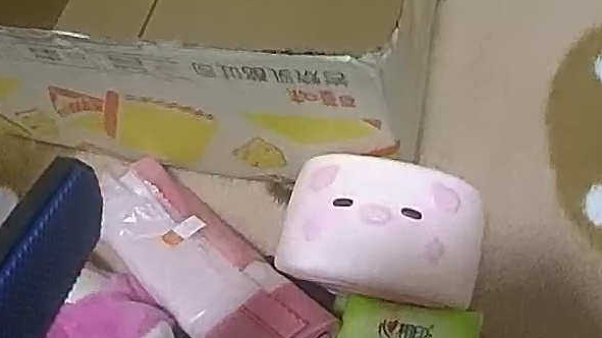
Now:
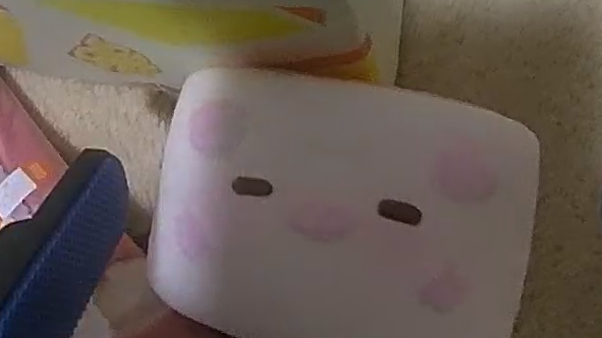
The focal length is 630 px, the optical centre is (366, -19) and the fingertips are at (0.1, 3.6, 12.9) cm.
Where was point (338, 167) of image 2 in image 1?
[385, 193]
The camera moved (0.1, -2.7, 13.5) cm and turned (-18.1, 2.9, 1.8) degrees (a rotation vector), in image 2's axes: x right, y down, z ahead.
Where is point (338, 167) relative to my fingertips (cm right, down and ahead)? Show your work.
Same point in image 1: (385, 193)
Lens distortion: small
Corrected for the turn = (385, 193) rotated by (18.1, -2.9, -1.8) degrees = (356, -14)
Shift in y = -14 - 167 = -181 px
Pixels from centre = -14 - (-19) = 5 px
Depth = (focal length * move down - pixels from centre * move ahead) / shift = (630 * (-2.7) - 5 * 13.5) / (-181) = (-1701 - 67.5) / (-181) = -1768.5 / (-181) = 9.8 cm
Right of the camera = (x - centre x) * depth / focal length = (338 - 366) * 9.8 / 630 = -0.4 cm
Down from the camera = (y - centre y) * depth / focal length = (167 - (-19)) * 9.8 / 630 = 2.9 cm
From the fingertips = (right, down, depth) - fingertips = (-0.4, 2.9, 9.8) - (0.1, 3.6, 12.9) = (-0.5, -0.7, -3.1) cm
Between the fingers? maybe
